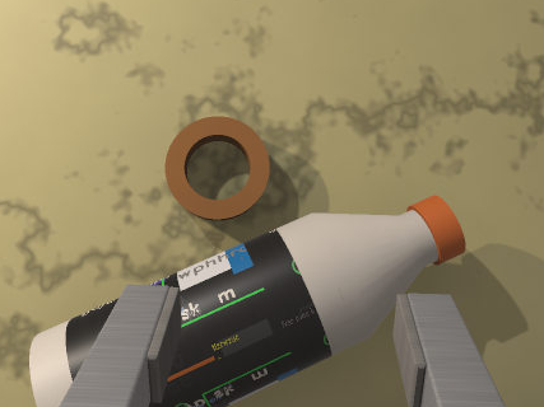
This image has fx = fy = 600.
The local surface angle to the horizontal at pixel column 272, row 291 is 15 deg.
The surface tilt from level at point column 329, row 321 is 24 deg.
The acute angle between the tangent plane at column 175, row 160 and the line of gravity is 90 deg.
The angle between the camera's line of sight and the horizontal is 84 deg.
